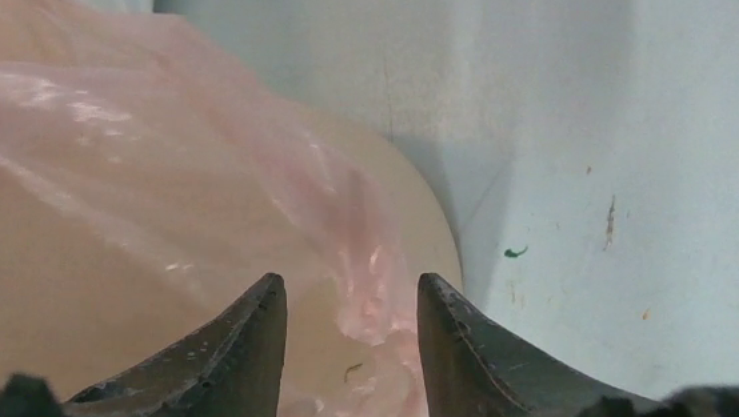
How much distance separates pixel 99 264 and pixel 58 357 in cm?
2.3

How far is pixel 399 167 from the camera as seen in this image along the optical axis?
0.975 feet

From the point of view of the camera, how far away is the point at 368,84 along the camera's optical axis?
0.339 m

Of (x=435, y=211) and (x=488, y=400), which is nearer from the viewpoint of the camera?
(x=488, y=400)

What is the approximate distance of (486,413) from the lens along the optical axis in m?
0.071

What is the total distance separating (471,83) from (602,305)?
12.4cm

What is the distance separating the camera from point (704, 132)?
0.223 metres

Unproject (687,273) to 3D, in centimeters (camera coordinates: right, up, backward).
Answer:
(12.3, -2.5, -22.5)

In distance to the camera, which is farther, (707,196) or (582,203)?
(582,203)

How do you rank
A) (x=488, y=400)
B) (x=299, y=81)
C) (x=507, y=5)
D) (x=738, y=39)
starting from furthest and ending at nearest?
(x=299, y=81) > (x=507, y=5) > (x=738, y=39) > (x=488, y=400)

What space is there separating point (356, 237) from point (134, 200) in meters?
0.066

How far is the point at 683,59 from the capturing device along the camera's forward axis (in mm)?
230

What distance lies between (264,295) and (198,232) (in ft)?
0.133

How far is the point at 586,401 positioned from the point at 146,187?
0.116 meters

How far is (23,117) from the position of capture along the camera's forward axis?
0.421ft

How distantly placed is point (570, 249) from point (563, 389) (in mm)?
194

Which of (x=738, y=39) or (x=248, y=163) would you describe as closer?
(x=248, y=163)

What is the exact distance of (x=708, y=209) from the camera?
0.726 ft

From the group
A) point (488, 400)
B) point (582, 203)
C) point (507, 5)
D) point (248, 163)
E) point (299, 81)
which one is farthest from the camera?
point (299, 81)

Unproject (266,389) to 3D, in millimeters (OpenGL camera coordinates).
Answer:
(-20, -35, -111)

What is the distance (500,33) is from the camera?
0.283 metres

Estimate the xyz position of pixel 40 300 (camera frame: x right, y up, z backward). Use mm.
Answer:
(-73, -21, -125)

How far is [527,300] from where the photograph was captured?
0.268m
